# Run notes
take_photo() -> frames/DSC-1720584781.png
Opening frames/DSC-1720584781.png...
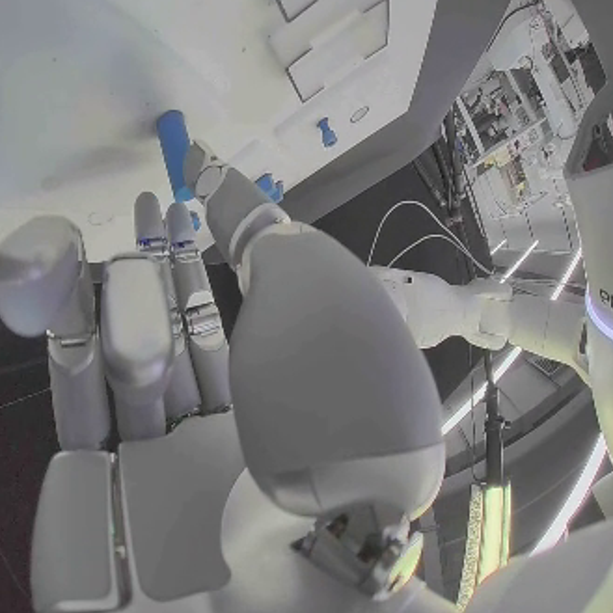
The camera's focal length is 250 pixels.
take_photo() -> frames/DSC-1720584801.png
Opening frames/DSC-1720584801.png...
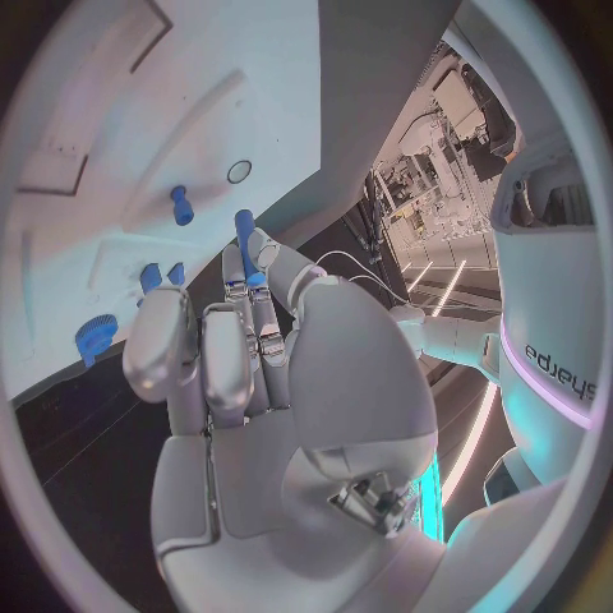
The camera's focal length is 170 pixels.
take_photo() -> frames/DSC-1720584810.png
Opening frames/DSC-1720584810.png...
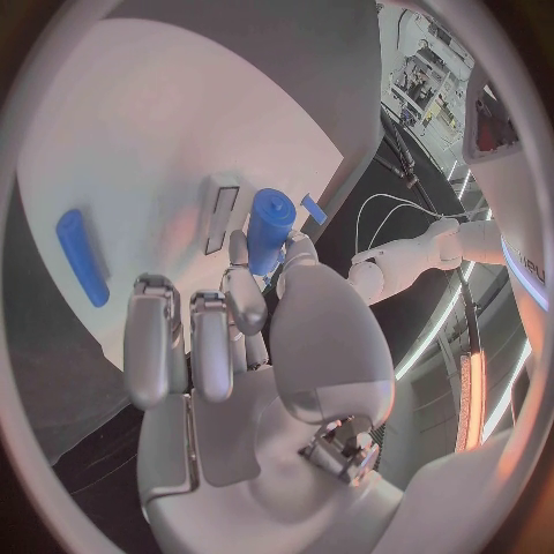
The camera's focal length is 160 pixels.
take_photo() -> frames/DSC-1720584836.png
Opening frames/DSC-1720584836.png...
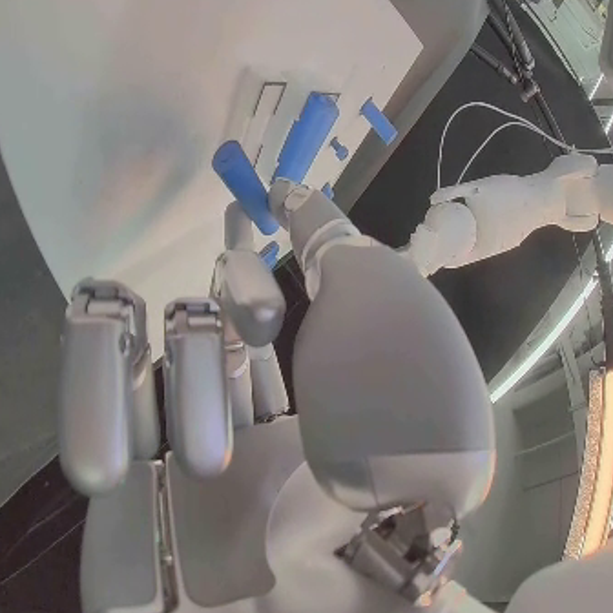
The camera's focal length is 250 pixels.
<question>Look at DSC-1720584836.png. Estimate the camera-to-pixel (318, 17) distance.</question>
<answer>about 3.9 in</answer>
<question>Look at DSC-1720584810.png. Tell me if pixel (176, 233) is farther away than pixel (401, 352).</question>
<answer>no</answer>
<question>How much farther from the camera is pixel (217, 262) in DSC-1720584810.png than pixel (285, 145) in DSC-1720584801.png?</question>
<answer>1.9 in</answer>
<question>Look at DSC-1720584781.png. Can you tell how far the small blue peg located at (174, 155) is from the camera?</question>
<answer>about 3.9 in</answer>
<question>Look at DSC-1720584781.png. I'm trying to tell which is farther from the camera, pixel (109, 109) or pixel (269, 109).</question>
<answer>pixel (269, 109)</answer>
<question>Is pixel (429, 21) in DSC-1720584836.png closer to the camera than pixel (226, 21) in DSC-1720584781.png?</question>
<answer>no</answer>
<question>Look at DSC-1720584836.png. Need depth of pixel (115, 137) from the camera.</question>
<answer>about 2.8 in</answer>
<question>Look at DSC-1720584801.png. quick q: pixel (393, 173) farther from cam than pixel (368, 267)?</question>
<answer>yes</answer>
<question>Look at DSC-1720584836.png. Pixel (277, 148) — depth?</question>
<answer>about 5.9 in</answer>
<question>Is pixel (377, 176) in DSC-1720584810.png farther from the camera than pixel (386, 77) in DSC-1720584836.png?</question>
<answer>yes</answer>
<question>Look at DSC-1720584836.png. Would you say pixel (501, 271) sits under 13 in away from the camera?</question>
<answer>no</answer>
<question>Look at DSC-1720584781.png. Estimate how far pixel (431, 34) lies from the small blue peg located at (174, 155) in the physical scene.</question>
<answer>about 9.2 in</answer>
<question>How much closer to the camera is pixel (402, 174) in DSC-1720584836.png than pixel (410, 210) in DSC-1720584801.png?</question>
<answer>69.4 in</answer>
